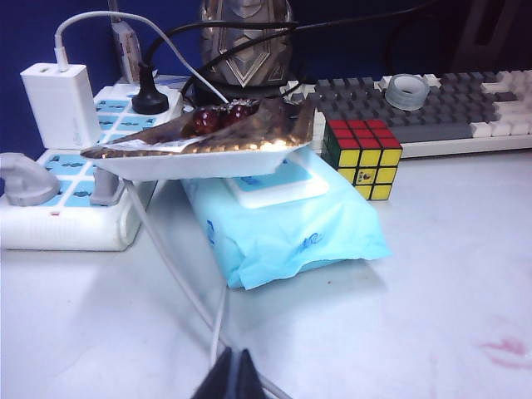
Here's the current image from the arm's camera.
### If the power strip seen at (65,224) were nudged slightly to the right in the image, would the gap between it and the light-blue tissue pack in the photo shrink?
yes

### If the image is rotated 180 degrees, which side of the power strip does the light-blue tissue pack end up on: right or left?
left

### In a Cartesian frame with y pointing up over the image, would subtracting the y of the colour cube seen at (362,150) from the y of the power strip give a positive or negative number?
negative

